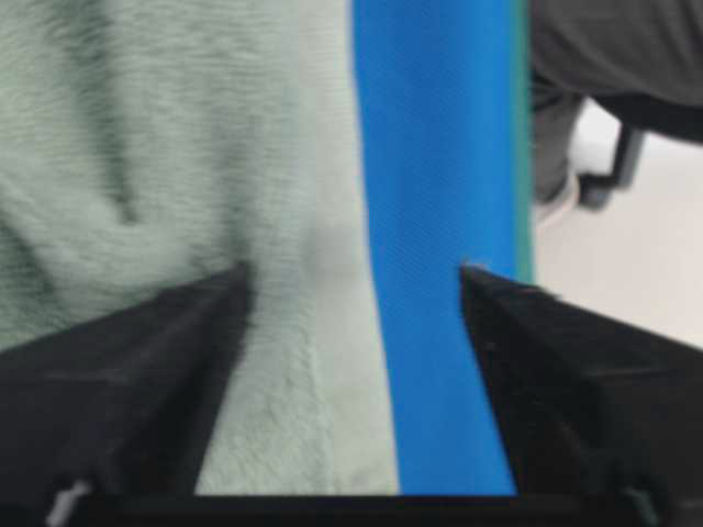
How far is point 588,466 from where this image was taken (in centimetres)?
9.0

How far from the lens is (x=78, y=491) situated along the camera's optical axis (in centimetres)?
9.1

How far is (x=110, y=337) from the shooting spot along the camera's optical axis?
0.112 m

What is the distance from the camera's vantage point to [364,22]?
0.569ft

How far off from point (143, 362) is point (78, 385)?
0.050 ft

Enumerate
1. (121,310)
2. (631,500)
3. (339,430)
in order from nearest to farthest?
(631,500) → (121,310) → (339,430)

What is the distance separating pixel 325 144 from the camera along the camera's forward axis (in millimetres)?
164

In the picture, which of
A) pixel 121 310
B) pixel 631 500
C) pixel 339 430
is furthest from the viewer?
pixel 339 430

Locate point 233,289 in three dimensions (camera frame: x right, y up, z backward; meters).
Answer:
(-0.023, -0.007, -0.151)

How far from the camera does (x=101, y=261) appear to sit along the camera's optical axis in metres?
0.133

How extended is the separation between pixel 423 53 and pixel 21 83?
0.097 metres

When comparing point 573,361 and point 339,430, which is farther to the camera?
point 339,430

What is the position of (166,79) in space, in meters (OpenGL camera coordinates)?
(-0.034, 0.036, -0.139)

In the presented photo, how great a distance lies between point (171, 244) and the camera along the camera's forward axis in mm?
142

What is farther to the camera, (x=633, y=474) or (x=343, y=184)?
(x=343, y=184)

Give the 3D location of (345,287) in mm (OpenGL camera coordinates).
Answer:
(2, -7, -174)

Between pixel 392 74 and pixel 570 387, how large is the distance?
0.108 m

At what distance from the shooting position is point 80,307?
134mm

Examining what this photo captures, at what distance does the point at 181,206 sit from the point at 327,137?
4.1 centimetres

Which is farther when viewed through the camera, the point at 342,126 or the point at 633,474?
the point at 342,126

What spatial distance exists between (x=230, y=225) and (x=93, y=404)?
0.063 metres

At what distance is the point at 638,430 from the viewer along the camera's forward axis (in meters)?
0.086

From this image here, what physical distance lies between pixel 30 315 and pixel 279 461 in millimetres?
68
